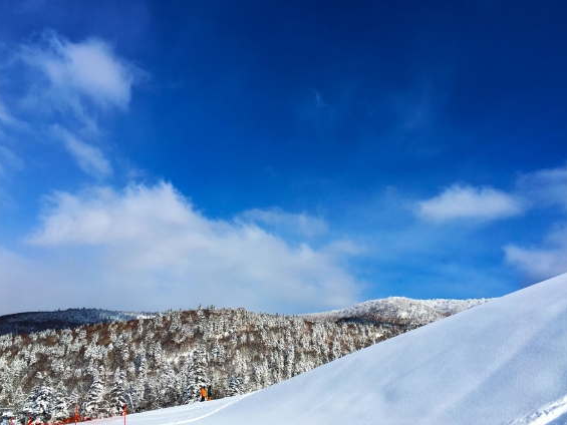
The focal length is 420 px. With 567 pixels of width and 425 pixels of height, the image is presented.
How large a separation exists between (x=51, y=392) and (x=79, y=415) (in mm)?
5754

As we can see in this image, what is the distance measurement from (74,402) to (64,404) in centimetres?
219

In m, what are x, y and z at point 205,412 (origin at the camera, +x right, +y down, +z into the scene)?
(-4.62, 11.82, 24.67)

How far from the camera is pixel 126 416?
98.1 feet

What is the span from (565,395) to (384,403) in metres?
5.20

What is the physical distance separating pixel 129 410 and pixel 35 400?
19.9m

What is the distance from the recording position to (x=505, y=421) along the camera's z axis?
812cm

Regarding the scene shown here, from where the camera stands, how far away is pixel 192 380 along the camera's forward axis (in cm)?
5129

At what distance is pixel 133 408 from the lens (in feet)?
236

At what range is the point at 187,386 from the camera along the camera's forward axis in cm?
5131

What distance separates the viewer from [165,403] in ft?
220

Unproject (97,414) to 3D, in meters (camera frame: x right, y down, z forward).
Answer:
(-25.41, 27.67, 57.20)

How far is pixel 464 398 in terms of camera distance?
32.5 ft

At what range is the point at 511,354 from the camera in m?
10.5

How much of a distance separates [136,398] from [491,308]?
240 feet

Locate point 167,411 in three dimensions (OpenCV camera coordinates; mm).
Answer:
(-8132, 13911, 29189)

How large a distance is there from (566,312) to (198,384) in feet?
155

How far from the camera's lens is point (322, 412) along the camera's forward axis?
545 inches
